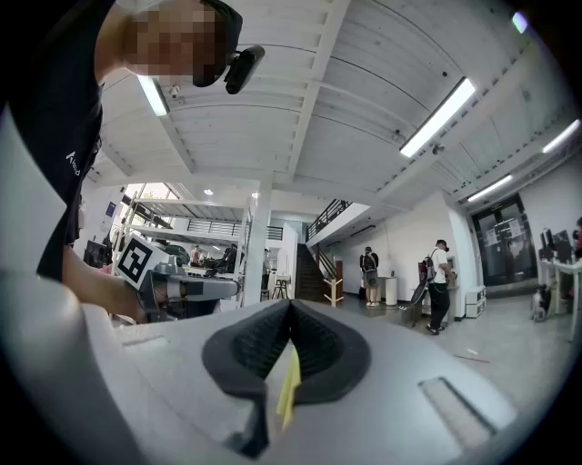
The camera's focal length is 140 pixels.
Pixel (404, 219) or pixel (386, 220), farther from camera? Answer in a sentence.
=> Comparing pixel (404, 219) with pixel (386, 220), the object at greater depth is pixel (386, 220).
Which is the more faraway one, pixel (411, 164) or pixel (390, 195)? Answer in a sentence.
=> Between pixel (411, 164) and pixel (390, 195), the greater distance from the camera belongs to pixel (390, 195).
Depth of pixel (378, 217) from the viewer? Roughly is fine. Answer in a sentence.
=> The camera sees pixel (378, 217) at a depth of 14 ft.
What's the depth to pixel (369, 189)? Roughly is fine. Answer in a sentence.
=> The range from the camera to pixel (369, 189) is 9 ft.
